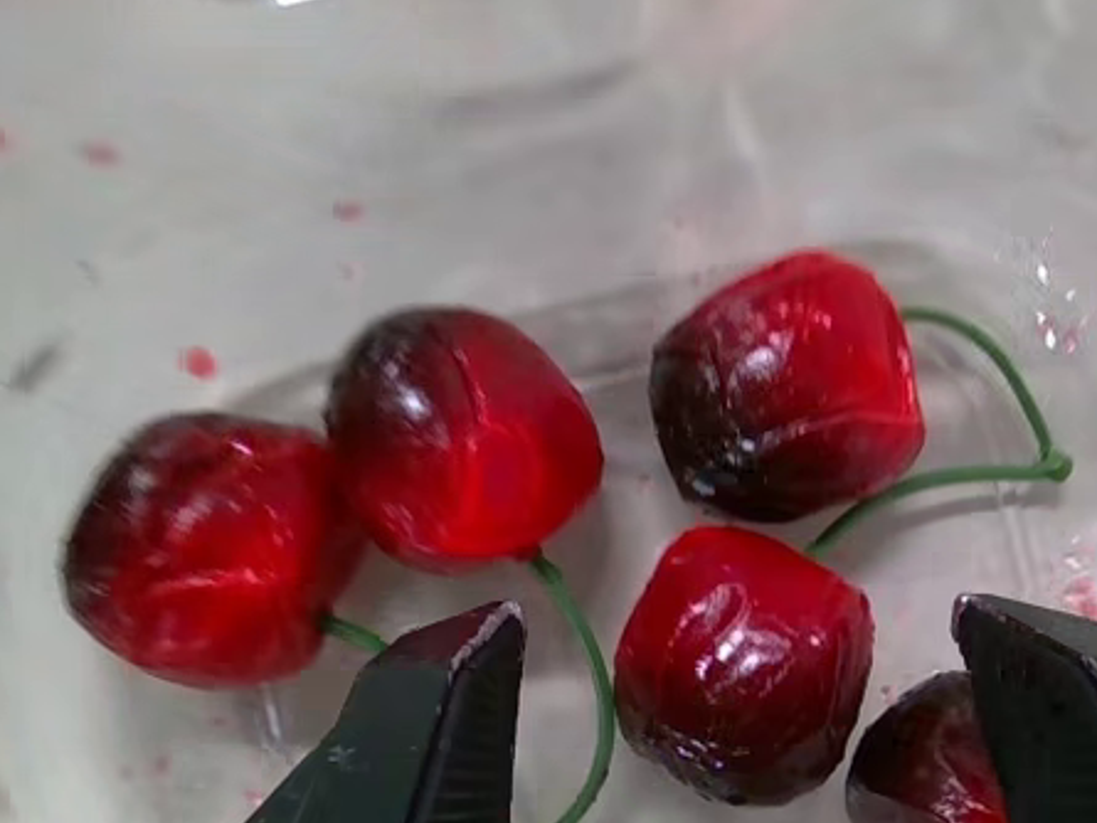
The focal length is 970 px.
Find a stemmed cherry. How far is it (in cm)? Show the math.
Position in the image: (792, 380)
Edge pixels: (657, 431), (910, 347)
Size in the image = √((910 - 657)² + (431 - 347)²) = 267 px
Actual size ≈ 3.2 cm
Depth = focal length × actual size / size in the image = 970 × 3.2 / 267 = 11.6 cm
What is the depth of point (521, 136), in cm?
12.7
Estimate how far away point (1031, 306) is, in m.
0.128
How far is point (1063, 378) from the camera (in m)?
0.128
